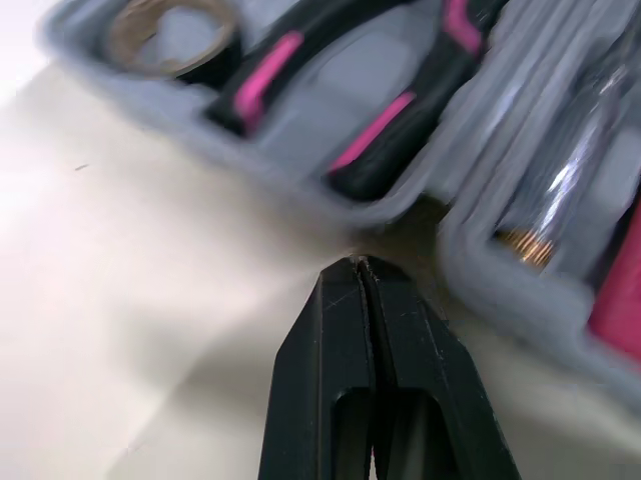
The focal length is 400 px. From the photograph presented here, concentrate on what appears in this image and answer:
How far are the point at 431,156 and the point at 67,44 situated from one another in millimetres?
113

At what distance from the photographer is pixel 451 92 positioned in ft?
0.339

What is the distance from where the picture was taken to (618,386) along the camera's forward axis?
74mm

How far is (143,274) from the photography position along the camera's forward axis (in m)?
0.103

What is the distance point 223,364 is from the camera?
0.314 feet

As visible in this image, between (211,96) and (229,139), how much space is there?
17 millimetres

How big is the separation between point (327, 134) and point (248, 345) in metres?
0.058

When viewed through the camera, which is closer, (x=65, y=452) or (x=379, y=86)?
(x=65, y=452)

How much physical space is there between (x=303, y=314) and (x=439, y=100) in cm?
6.6

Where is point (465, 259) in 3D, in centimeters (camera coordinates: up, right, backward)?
(-0.4, 3.1, -8.4)

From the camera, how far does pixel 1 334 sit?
3.86 inches

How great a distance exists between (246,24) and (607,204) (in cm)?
11.4

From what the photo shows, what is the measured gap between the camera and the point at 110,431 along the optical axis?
0.297 feet

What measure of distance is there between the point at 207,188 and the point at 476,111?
0.074 m

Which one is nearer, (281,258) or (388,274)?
(388,274)

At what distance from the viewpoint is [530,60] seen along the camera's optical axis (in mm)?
106

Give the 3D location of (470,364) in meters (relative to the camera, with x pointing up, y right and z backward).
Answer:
(-0.019, 0.023, -0.060)

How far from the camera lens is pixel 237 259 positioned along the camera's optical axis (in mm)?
103

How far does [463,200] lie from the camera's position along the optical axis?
9.0cm

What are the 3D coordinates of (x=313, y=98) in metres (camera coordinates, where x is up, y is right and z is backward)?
(0.040, -0.002, -0.111)
